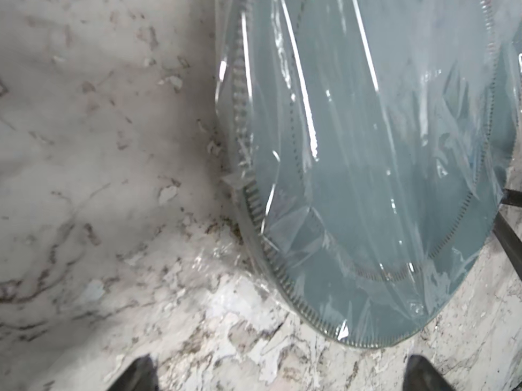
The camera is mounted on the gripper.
Query: Where do I need to move, side to side and up and down, to be pointing at the plastic wrap near (x=371, y=14)? I need it in centimetres. Format: JSON Count right and up as positive.
Result: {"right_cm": 3.8, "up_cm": 7.4}
Query: how far forward along the gripper's pointing direction is the plastic wrap near (x=371, y=14) relative to the finger tips
I need it in centimetres. Format: JSON
Result: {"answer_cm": 8.9}
